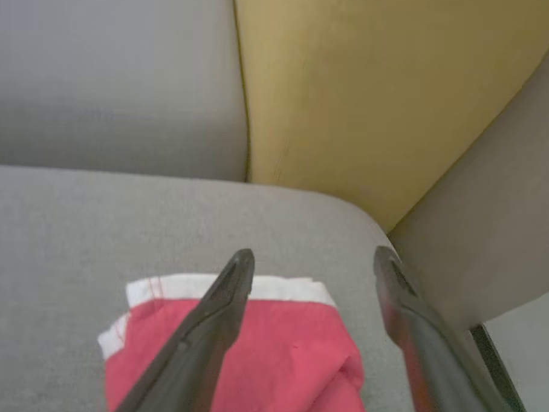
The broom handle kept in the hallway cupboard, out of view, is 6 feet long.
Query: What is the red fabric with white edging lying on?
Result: On a grey seat
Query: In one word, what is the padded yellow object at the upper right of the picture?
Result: Cushion
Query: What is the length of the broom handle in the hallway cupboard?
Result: The broom handle is 6 feet long.
Query: I need the actual distance from point <170, 287> to the yellow backrest at <376, 82>, not the on-screen one. No need to be exact.
Result: about 29 cm
Query: Less than 50 cm between the lens and the yellow backrest at <376, 82>? Reply YES or NO.
Result: YES
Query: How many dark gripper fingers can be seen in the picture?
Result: There are two gripper fingers.
